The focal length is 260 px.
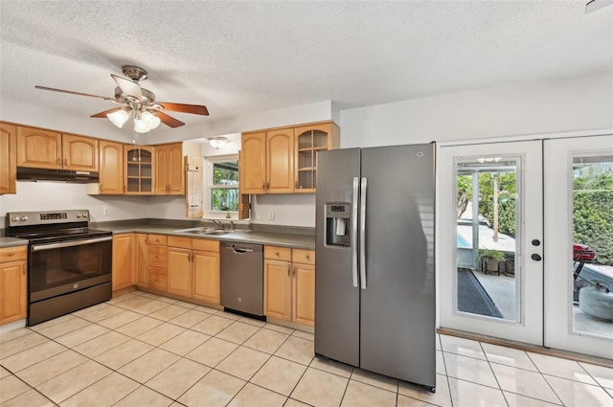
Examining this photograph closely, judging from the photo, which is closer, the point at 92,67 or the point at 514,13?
the point at 514,13

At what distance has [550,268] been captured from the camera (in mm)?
2355

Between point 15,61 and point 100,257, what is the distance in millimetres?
2211

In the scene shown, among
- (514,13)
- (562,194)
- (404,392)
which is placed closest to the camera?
(514,13)

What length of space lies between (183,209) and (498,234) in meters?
4.20

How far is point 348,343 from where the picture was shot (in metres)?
2.08

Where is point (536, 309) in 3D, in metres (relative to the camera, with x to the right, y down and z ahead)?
(2.12, 0.98, 2.40)

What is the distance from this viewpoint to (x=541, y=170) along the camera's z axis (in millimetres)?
2373

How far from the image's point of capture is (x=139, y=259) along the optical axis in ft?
12.1

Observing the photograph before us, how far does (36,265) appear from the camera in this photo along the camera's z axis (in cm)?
277

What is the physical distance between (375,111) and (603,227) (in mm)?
2268

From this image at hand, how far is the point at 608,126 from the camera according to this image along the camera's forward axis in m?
2.17

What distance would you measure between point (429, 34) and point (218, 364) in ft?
9.51

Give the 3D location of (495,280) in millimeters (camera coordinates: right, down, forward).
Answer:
(1885, 764, 2604)

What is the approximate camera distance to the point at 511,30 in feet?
5.49

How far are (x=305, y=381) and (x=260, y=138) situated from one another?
2539mm

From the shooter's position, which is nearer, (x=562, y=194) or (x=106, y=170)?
(x=562, y=194)

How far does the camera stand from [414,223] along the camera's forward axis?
1872mm

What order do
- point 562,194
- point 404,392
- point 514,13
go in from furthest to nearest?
point 562,194 → point 404,392 → point 514,13

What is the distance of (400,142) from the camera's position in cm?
286

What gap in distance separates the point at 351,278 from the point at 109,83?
2.80 m

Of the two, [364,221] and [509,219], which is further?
[509,219]

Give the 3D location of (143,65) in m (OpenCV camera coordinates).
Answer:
(-1.31, -1.11, 2.10)
